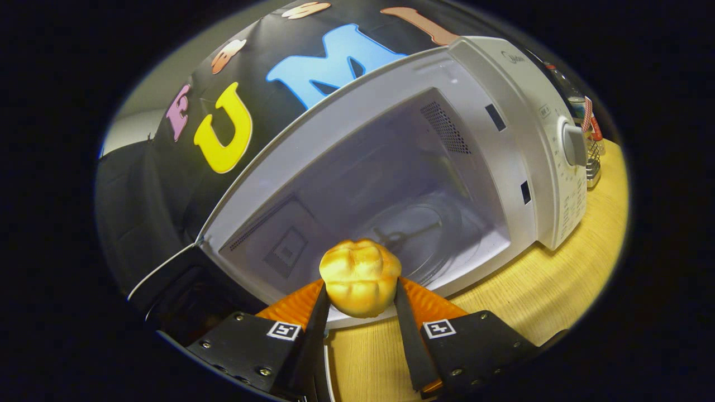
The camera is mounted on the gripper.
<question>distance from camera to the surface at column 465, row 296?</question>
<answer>0.161 m.</answer>
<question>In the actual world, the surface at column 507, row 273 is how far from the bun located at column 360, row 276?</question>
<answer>0.170 m.</answer>
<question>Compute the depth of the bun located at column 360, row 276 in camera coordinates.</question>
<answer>0.124 m.</answer>
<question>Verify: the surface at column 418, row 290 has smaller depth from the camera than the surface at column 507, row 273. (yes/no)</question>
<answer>Yes.</answer>
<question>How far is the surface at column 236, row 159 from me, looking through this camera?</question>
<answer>0.461 m.</answer>
